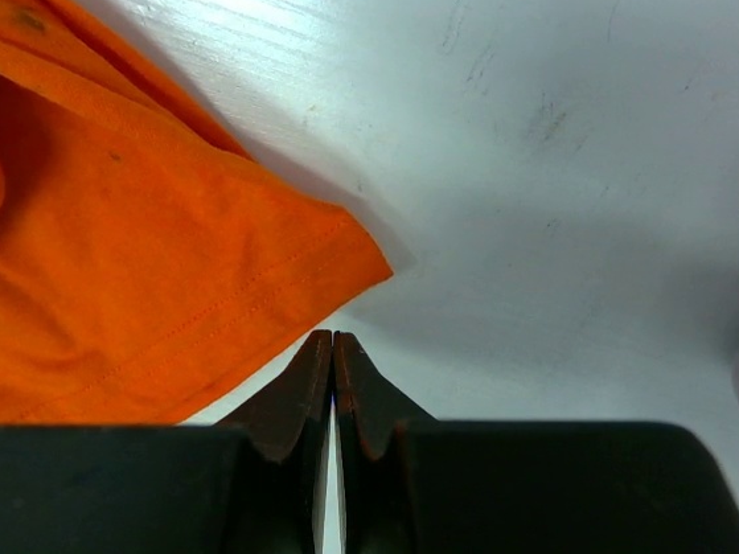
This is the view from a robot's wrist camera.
Operator: which way to nudge the arm for the orange cloth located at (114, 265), left or right
Robot: Pretty sure it's left.
Operator: How far ahead of the fingertips, in the direction they point, is the orange cloth?
Robot: I'd say 2.1 centimeters.
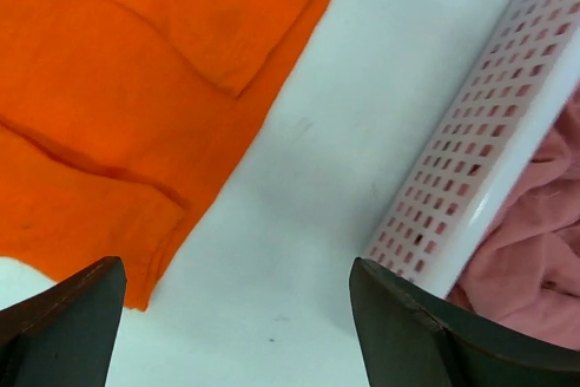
Operator: which way to nudge the arm for the orange cloth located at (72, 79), left or right
Robot: Pretty sure it's left.
Operator: How far ahead of the fingertips, in the direction they point, is the orange cloth?
Robot: I'd say 11.6 centimeters.
